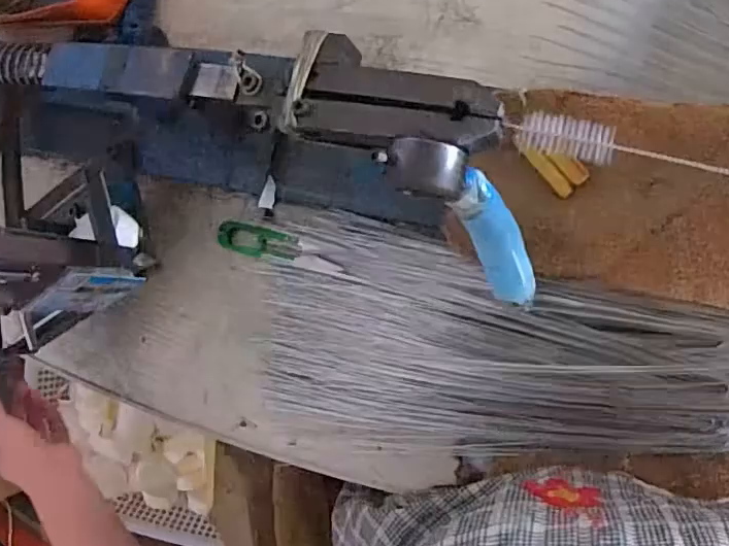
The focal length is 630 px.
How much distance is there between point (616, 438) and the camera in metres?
0.393

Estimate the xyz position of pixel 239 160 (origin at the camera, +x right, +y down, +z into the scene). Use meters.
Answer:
(-0.094, -0.079, 0.451)

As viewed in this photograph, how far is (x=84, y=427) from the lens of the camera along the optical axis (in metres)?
0.785

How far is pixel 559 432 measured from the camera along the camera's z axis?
1.336 feet

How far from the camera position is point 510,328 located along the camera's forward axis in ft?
1.335

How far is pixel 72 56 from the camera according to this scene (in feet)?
1.242

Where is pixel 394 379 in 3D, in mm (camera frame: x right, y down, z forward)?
(20, 75, 445)

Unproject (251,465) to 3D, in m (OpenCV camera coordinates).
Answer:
(-0.128, 0.197, 0.641)

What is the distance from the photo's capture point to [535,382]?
0.407 m

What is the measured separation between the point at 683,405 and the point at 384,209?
243 mm

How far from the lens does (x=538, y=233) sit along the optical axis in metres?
0.384

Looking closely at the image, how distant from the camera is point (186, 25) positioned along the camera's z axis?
0.523 m

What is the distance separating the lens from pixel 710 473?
375 millimetres
